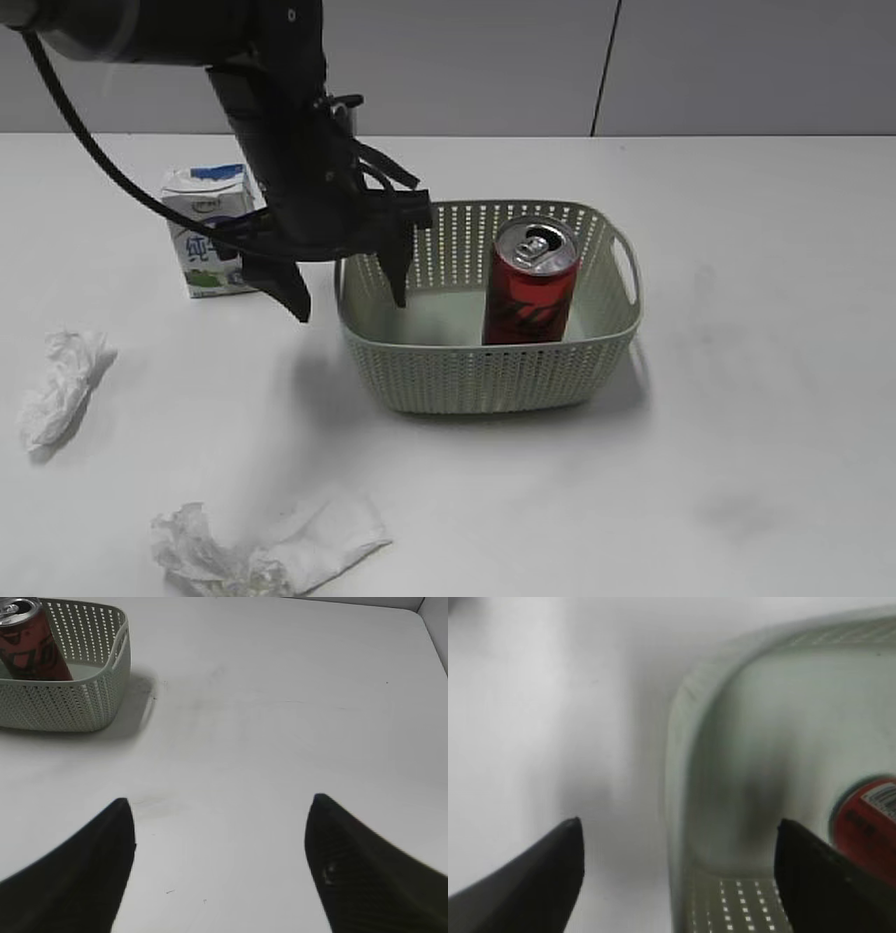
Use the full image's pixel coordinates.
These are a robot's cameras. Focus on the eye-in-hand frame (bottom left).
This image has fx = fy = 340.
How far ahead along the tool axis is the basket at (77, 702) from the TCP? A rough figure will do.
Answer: 234 millimeters
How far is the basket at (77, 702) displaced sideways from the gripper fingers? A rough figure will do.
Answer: left: 138 millimeters
